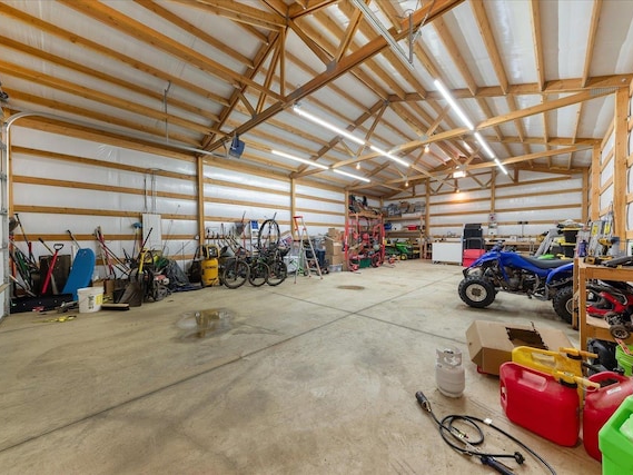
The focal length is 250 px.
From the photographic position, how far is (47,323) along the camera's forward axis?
3515 mm

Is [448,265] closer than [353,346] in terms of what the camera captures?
No

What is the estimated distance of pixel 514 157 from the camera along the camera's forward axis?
7.57 meters

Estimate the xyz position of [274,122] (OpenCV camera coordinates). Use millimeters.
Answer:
(-1022, -2857, 6186)

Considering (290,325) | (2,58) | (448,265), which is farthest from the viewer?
(448,265)

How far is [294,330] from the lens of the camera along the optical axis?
298cm

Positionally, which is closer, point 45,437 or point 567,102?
point 45,437

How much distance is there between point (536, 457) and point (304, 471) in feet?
3.86

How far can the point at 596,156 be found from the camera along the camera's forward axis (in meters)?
5.57

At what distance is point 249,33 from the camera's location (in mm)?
3970

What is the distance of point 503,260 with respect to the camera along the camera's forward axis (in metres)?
3.75

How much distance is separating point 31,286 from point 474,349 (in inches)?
257

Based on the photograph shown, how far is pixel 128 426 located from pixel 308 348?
56.0 inches

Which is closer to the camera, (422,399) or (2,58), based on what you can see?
(422,399)

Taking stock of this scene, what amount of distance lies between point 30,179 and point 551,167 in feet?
46.3

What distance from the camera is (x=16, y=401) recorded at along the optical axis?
6.06ft

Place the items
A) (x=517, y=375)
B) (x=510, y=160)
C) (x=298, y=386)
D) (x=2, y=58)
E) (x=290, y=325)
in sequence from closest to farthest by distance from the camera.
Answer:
(x=517, y=375) < (x=298, y=386) < (x=290, y=325) < (x=2, y=58) < (x=510, y=160)

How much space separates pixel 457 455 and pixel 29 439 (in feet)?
7.81

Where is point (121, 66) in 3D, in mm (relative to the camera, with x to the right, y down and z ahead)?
(-3162, -2803, 4178)

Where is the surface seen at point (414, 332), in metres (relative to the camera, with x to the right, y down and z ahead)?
(1.17, 1.12, 2.85)

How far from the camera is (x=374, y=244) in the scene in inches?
421

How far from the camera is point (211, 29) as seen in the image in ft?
12.6

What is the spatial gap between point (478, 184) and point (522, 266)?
813 cm
